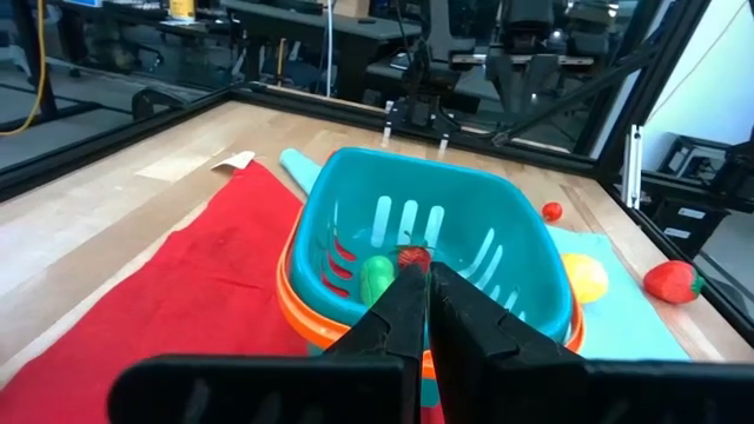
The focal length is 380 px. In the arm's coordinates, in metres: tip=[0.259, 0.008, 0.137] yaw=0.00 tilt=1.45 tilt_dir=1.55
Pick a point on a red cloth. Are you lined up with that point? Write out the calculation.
Red cloth: at (194, 304)
Going straight down, the gripper lands: below the picture
Gap right in the picture ≈ -0.118 m
Gap up in the picture ≈ 0.123 m
Picture right, in the arm's axes = (cos(yaw), sin(yaw)) = (cos(0.00), sin(0.00)) = (1.000, 0.000)
Picture up, in the arm's axes = (-sin(yaw), cos(yaw)) = (0.000, 1.000)
Move = gap right · picture right + gap up · picture up = -0.118 · (1.000, 0.000) + 0.123 · (0.000, 1.000) = (-0.118, 0.123) m
Goal = tip + move = (0.259, 0.008) + (-0.118, 0.123) = (0.141, 0.131) m
Length of the move = √((-0.118)² + 0.123²) = 0.170 m
Lined up (within 0.02 m)? 0.170 ≥ 0.02, so no
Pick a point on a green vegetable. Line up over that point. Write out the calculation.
Green vegetable: at (378, 271)
Going straight down, the gripper lands: below the picture
Gap right in the picture ≈ 0.009 m
Gap up in the picture ≈ 0.157 m
Picture right, in the arm's axes = (cos(yaw), sin(yaw)) = (cos(0.00), sin(0.00)) = (1.000, 0.000)
Picture up, in the arm's axes = (-sin(yaw), cos(yaw)) = (0.000, 1.000)
Move = gap right · picture right + gap up · picture up = 0.009 · (1.000, 0.000) + 0.157 · (0.000, 1.000) = (0.009, 0.157) m
Goal = tip + move = (0.259, 0.008) + (0.009, 0.157) = (0.268, 0.165) m
Length of the move = √(0.009² + 0.157²) = 0.157 m
Lined up before the move (within 0.02 m)? 0.157 ≥ 0.02, so no
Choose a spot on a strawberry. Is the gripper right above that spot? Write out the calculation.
Strawberry: at (674, 283)
Going straight down, the gripper lands: below the picture
Gap right in the picture ≈ 0.312 m
Gap up in the picture ≈ 0.222 m
Picture right, in the arm's axes = (cos(yaw), sin(yaw)) = (cos(0.00), sin(0.00)) = (1.000, 0.000)
Picture up, in the arm's axes = (-sin(yaw), cos(yaw)) = (0.000, 1.000)
Move = gap right · picture right + gap up · picture up = 0.312 · (1.000, 0.000) + 0.222 · (0.000, 1.000) = (0.312, 0.222) m
Goal = tip + move = (0.259, 0.008) + (0.312, 0.222) = (0.571, 0.230) m
Length of the move = √(0.312² + 0.222²) = 0.383 m
Lined up (within 0.02 m)? 0.383 ≥ 0.02, so no
